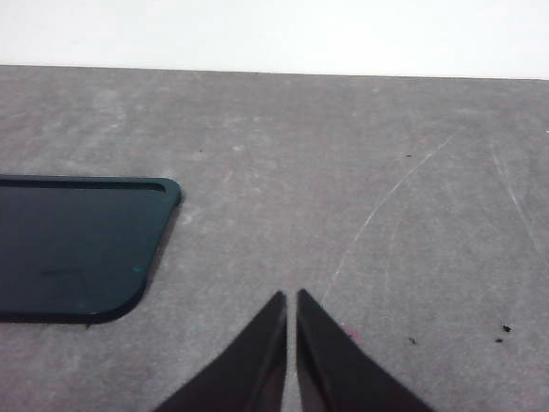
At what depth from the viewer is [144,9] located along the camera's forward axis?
2.136 ft

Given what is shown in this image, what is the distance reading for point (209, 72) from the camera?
27.04 inches

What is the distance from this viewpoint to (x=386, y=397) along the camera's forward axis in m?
0.071

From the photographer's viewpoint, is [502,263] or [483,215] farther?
[483,215]

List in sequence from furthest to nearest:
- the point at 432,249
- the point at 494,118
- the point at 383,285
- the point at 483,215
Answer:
the point at 494,118
the point at 483,215
the point at 432,249
the point at 383,285

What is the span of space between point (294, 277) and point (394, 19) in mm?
511

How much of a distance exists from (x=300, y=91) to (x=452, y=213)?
333 mm

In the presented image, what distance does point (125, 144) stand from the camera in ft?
1.535

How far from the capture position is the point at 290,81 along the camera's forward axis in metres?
0.659

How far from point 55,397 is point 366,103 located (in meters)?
0.502

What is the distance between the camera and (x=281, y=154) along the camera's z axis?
0.455 meters

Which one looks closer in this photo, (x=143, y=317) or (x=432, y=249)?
(x=143, y=317)

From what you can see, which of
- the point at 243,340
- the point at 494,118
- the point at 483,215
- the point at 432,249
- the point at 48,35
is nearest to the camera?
the point at 243,340

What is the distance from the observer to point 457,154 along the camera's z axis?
0.459 metres

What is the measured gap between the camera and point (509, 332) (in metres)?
0.258

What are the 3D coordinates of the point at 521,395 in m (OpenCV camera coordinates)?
(0.131, 0.101, 0.222)

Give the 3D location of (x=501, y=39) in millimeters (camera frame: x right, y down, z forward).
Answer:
(353, -259, 651)

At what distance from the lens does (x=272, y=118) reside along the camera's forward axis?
537mm

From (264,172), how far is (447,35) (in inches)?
16.92

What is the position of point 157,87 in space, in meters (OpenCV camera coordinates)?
(-0.170, -0.174, 0.625)

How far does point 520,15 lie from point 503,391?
24.22 inches

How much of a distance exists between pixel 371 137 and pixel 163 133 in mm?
241

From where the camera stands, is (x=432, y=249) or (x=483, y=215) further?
(x=483, y=215)
